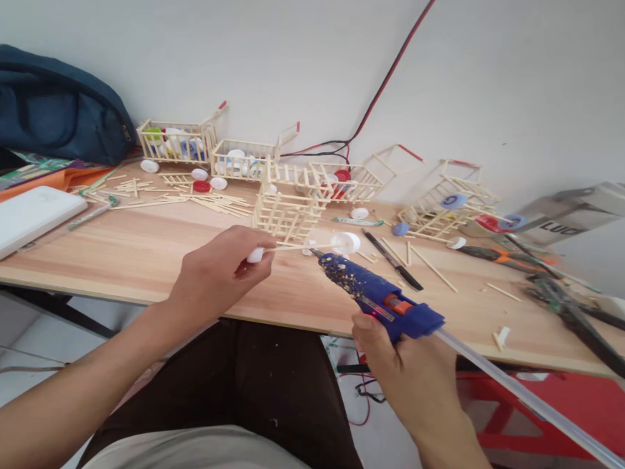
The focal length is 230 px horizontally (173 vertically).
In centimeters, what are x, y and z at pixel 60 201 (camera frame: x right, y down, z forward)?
(-33.9, -6.2, 23.8)

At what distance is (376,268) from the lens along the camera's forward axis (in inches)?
15.72

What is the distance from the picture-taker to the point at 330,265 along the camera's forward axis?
20.8cm

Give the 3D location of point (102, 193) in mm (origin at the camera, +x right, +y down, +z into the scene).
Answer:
(-339, -91, 304)

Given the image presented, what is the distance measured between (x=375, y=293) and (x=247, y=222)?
263mm

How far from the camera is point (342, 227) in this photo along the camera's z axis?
1.492 feet

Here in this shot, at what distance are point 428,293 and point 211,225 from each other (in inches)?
14.28

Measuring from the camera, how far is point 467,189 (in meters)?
0.446

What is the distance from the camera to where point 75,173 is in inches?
10.80

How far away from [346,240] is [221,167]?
0.287 meters

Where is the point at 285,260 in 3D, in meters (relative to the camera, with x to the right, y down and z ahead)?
(-0.042, 0.052, 0.342)

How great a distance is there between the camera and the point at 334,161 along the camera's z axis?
0.490m

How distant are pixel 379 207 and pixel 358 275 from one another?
40.5 centimetres

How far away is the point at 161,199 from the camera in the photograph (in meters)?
0.341

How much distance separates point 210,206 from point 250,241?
248mm

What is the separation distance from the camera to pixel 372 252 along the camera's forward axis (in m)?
0.430

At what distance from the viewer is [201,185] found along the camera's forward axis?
40.0cm
